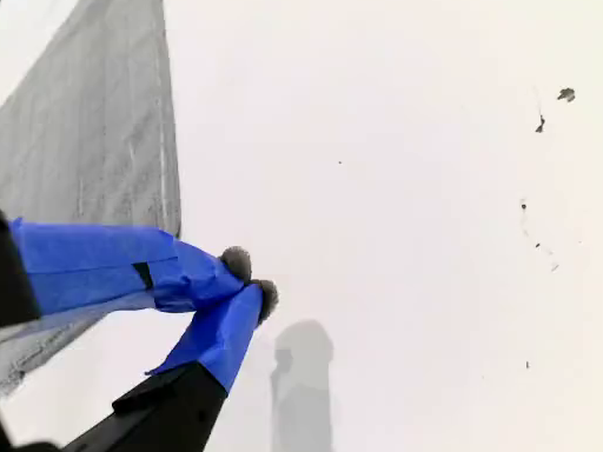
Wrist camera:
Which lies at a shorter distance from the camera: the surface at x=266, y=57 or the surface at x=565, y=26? the surface at x=565, y=26
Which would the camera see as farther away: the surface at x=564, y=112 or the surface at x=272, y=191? the surface at x=272, y=191
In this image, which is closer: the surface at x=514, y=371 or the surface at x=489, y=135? the surface at x=514, y=371
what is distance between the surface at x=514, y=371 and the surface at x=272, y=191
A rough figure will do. 11 centimetres
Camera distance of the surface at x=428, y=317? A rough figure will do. 14 centimetres
